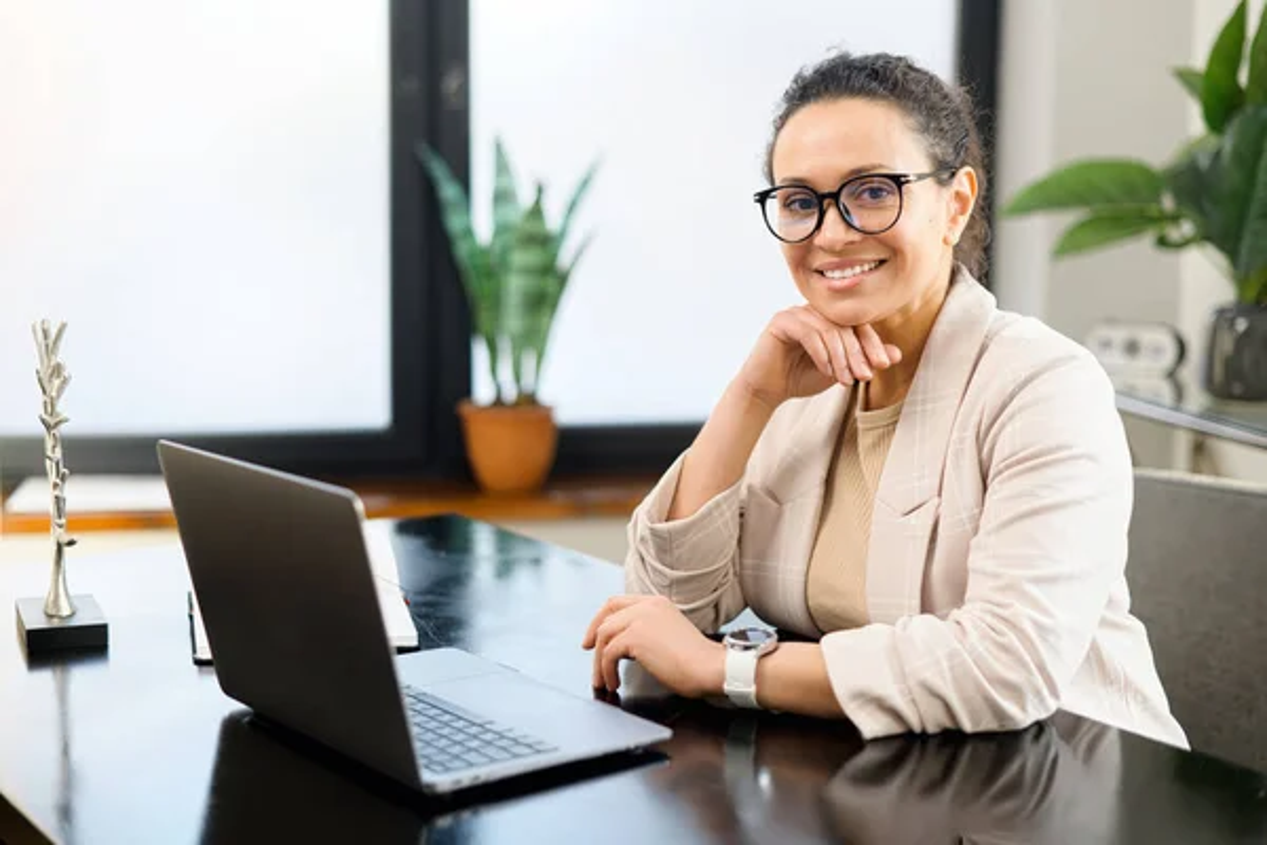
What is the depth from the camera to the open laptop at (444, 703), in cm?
130.0
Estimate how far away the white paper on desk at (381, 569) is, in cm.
173.5
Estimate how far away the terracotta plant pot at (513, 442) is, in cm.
343.8
